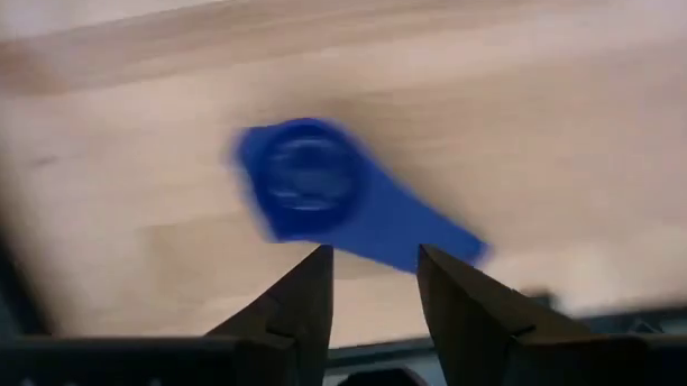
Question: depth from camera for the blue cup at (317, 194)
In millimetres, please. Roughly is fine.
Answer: Relative to the camera, the blue cup at (317, 194) sits at a depth of 155 millimetres.

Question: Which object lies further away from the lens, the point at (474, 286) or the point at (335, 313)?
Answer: For the point at (474, 286) versus the point at (335, 313), the deeper object is the point at (335, 313).

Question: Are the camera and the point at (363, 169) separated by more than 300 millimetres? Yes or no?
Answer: no

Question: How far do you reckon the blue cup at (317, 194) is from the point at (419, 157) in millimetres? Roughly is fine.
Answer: The distance from the blue cup at (317, 194) to the point at (419, 157) is 54 millimetres.

